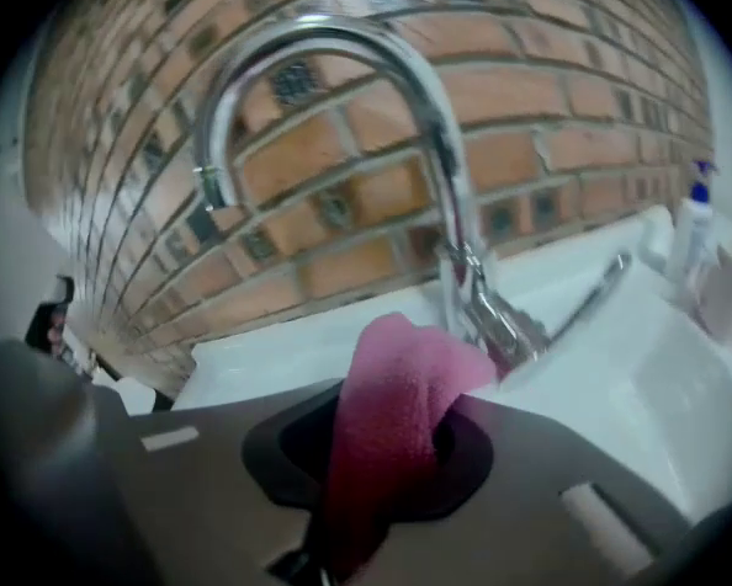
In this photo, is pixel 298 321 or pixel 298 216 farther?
pixel 298 321

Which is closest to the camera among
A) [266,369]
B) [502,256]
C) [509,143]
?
[509,143]

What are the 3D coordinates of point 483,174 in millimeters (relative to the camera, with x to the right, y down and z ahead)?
(116, -118, 146)

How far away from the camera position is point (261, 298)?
0.23m

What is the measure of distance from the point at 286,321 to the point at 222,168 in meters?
0.21

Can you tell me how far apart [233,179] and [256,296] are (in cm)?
14.6

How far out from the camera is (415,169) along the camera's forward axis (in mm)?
149

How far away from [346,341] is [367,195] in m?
0.16

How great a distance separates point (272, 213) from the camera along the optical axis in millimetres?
172

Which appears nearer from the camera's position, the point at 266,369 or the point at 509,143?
the point at 509,143

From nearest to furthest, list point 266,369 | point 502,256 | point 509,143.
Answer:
point 509,143 < point 502,256 < point 266,369

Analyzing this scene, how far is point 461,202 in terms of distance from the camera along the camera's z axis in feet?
0.33

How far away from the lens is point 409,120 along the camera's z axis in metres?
0.12

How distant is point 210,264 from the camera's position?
20.3cm

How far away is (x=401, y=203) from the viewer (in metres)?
0.17

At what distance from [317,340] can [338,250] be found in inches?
4.56

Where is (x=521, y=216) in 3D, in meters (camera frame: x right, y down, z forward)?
(0.179, -0.088, 0.166)

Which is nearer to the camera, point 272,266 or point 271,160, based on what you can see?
point 271,160

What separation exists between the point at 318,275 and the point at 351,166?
12.1 centimetres

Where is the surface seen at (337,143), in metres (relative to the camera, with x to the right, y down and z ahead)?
(-0.026, -0.131, 0.136)

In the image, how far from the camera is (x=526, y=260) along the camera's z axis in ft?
0.60

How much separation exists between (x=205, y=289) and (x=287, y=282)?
0.14 metres

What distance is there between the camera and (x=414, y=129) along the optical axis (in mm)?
128
